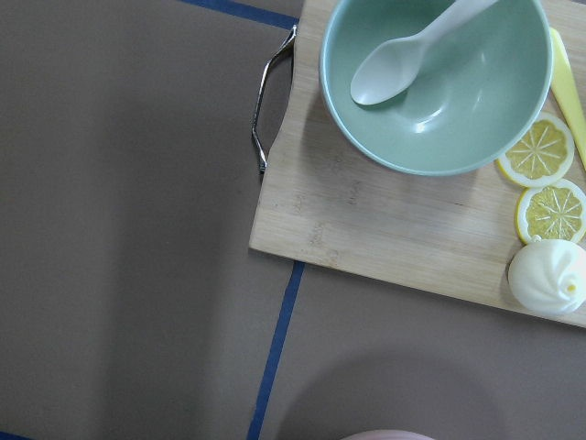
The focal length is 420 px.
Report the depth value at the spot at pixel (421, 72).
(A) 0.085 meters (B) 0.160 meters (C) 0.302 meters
(C) 0.302 meters

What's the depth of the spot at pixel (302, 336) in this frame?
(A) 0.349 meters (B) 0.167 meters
(A) 0.349 meters

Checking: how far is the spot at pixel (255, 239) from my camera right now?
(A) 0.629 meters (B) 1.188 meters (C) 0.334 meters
(C) 0.334 meters

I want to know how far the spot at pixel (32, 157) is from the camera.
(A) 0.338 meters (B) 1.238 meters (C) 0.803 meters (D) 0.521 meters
(A) 0.338 meters

